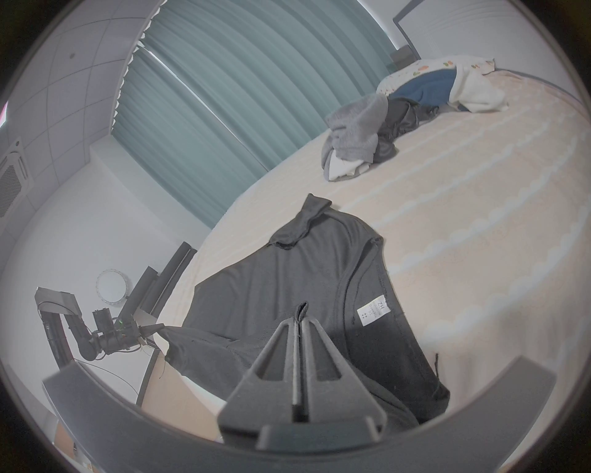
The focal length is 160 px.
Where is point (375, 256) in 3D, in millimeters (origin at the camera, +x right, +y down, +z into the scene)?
(96, 23, 178)

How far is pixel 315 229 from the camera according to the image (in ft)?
0.956

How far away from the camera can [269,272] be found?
300mm

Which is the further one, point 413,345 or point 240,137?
point 240,137

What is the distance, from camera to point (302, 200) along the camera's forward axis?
0.430 meters

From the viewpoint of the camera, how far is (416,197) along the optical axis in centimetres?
18.6

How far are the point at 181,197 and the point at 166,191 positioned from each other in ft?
1.115

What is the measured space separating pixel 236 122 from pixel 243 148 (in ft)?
0.963

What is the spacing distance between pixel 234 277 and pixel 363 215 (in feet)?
1.086

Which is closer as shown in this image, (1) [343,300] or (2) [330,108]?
(1) [343,300]

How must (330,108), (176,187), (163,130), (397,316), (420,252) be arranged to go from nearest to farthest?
(397,316)
(420,252)
(330,108)
(163,130)
(176,187)

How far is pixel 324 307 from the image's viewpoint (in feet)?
0.590

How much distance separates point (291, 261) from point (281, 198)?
0.346 metres

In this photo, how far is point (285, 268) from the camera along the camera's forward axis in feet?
0.914

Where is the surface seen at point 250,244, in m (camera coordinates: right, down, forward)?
(-0.137, 0.021, 0.474)

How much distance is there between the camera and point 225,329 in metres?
0.264

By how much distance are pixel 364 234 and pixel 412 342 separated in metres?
0.136

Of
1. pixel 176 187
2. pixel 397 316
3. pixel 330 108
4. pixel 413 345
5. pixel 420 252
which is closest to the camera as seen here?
pixel 413 345

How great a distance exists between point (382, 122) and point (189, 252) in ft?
9.020

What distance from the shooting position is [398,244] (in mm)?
168

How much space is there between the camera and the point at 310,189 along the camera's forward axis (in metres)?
0.445

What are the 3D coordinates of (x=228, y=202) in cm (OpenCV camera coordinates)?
(-92.5, -48.4, 210.5)

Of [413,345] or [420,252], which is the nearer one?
[413,345]
